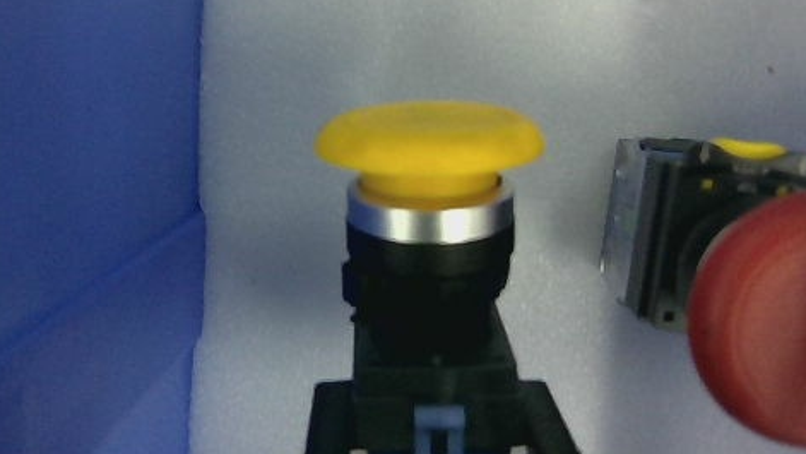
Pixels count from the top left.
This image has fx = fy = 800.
In the gripper's frame, the red button located at (803, 295)'s up/down displacement from the approach line is four centimetres up.
The horizontal offset in the image from the tool tip to the red button located at (803, 295) is five centimetres right.
The distance separating the yellow button located at (414, 151) from the fingertips is six centimetres.
